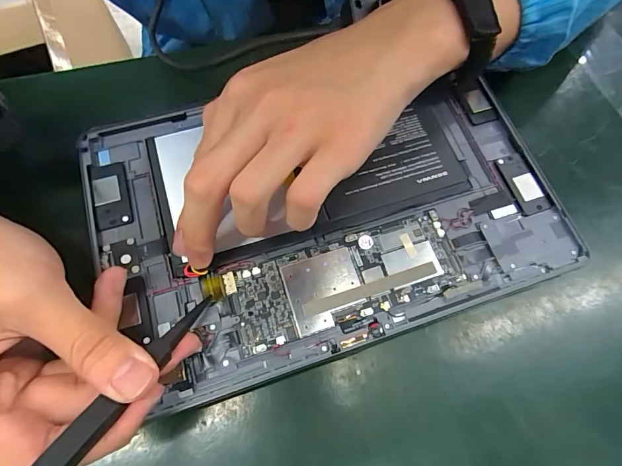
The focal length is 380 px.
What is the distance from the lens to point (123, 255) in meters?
0.210

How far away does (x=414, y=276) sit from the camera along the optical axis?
202mm

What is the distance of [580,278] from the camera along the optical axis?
0.226m

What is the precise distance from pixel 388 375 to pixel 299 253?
0.084 meters

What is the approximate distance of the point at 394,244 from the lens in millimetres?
209

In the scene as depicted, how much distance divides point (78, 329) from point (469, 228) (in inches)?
7.69

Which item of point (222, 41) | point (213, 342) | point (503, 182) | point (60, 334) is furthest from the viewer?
point (222, 41)

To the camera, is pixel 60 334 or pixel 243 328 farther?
pixel 243 328

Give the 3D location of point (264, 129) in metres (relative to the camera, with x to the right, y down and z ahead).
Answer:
(-0.020, -0.046, 0.168)

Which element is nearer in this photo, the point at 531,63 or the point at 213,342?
the point at 213,342

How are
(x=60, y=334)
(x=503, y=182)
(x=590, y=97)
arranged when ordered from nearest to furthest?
1. (x=60, y=334)
2. (x=503, y=182)
3. (x=590, y=97)

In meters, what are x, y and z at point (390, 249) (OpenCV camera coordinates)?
(0.045, 0.009, 0.208)

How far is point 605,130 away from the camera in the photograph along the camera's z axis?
0.269 meters

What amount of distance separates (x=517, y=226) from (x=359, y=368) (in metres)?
0.122

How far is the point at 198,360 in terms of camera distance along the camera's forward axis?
19.0 cm

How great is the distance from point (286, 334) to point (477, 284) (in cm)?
10.5

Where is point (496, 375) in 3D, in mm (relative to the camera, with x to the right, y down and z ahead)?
(105, 81, 208)

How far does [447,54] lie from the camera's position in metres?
0.200

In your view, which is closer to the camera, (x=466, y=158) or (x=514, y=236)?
(x=514, y=236)

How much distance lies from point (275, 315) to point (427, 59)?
156 millimetres

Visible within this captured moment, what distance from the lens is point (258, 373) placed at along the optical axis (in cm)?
18.6

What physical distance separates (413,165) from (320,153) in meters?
0.082

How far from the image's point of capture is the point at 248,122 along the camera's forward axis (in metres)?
0.169
